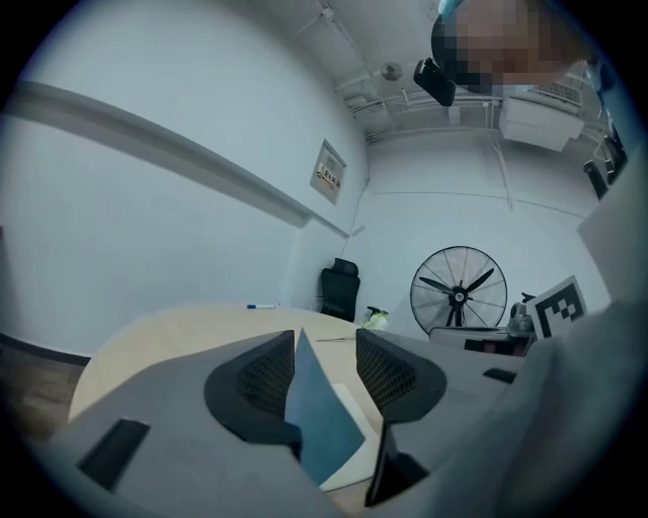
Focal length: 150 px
Give me the range from the camera to the spot at (389, 169). [feet]
=> about 6.3 ft
How much distance separates the camera from the spot at (192, 340), in feet?
=> about 1.0 ft
The spot at (347, 395) from the spot at (435, 206), distance, in feet?
=> about 6.5 ft
Can you measure the spot at (395, 232) to the spot at (429, 298), in feet?
=> about 2.9 ft
Depth-wise, how much farther is the spot at (347, 319) than the spot at (347, 395), in feet?
=> about 4.6 ft
